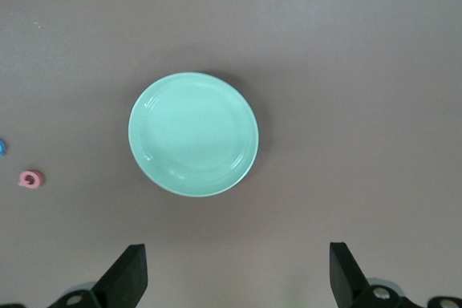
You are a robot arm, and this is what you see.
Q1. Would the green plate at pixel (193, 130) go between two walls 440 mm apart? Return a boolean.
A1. true

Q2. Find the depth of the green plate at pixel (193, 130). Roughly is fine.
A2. 491 mm

